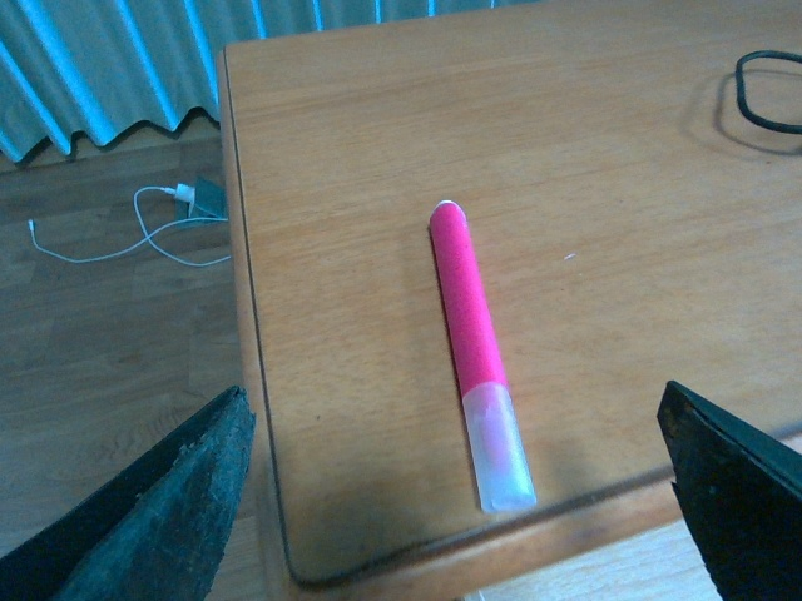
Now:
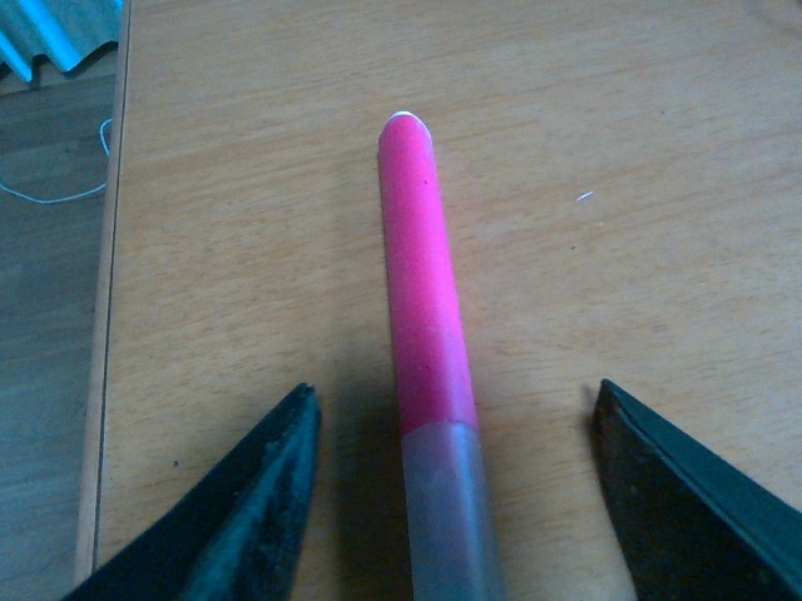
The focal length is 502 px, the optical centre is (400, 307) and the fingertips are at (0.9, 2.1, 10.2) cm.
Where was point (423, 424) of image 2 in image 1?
[477, 385]
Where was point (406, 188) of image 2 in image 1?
[453, 250]
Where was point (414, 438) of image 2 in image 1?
[472, 394]
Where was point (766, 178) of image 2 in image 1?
[688, 246]
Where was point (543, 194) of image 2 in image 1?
[541, 255]
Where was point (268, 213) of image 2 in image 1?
[357, 266]
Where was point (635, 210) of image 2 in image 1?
[603, 266]
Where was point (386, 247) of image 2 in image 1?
[441, 288]
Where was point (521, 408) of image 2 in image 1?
[533, 385]
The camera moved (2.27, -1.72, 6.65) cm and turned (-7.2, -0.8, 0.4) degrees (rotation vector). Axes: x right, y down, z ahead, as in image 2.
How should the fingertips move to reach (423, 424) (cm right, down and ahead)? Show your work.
Match in image 1: (477, 385)
Lens distortion: small
With the camera's turn undone = (477, 385) rotated by (7.2, 0.8, -0.4) degrees = (484, 321)
Parallax in y = 321 − 424 = -103 px
Pixels from centre = 321 − 307 = 14 px
Depth = (focal length × move down − pixels from centre × move ahead) / parallax = (502 × (-1.72) − 14 × 6.65) / (-103) = (-863.44 − 93.1) / (-103) = -956.54 / (-103) = 9.3 cm
Right of the camera = (x − centre x) × depth / focal length = (423 − 400) × 9.3 / 502 = 0.4 cm
Down from the camera = (y − centre y) × depth / focal length = (424 − 307) × 9.3 / 502 = 2.2 cm
From the fingertips = (right, down, depth) − fingertips = (0.4, 2.2, 9.3) − (0.9, 2.1, 10.2) = (-0.5, 0.1, -0.9) cm
Is that point where the fingertips would close? yes
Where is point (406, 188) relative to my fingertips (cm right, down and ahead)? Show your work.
Match in image 1: (453, 250)
Lens distortion: small
With the camera's turn undone = (453, 250) rotated by (7.2, 0.8, -0.4) degrees = (461, 184)
Parallax in x = 461 − 406 = 55 px
Pixels from centre = 461 − 400 = 61 px
Depth = (focal length × move right − pixels from centre × move ahead) / parallax = (502 × 2.27 − 61 × 6.65) / 55 = (1139.54 − 405.65) / 55 = 733.89 / 55 = 13.3 cm
Right of the camera = (x − centre x) × depth / focal length = (406 − 400) × 13.3 / 502 = 0.2 cm
Down from the camera = (y − centre y) × depth / focal length = (188 − 307) × 13.3 / 502 = -3.2 cm
From the fingertips = (right, down, depth) − fingertips = (0.2, -3.2, 13.3) − (0.9, 2.1, 10.2) = (-0.7, -5.3, 3.1) cm
Is that point where the fingertips would close? no
